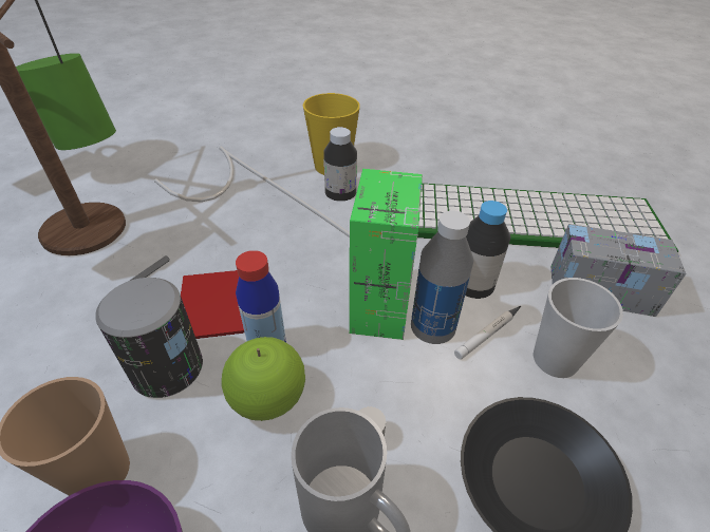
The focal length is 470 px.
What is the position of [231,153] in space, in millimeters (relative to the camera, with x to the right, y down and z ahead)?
(-221, -204, 853)

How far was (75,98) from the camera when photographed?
2.225ft

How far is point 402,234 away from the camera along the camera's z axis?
0.442 metres

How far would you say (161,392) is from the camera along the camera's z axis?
48.3 cm

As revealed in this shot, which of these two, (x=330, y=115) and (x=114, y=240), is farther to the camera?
(x=330, y=115)

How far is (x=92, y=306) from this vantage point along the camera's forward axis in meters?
0.584

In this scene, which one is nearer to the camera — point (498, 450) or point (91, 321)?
point (498, 450)

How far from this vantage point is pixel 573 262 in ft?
1.818

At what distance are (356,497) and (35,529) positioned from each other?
0.245 meters

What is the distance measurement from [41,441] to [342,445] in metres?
0.253

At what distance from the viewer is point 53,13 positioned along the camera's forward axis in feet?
4.644

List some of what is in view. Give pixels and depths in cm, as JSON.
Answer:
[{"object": "can", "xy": [150, 336], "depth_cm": 42.7}, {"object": "cup", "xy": [325, 125], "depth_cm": 72.7}, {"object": "box", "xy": [621, 265], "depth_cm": 54.0}]

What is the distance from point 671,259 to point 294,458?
1.614ft

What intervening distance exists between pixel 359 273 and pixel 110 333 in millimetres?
236

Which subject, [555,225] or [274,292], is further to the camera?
[555,225]

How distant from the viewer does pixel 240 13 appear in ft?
4.808

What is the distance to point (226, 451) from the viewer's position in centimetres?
45.3

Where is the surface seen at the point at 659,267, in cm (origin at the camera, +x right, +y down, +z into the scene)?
(35.8, 0.2, 53.3)
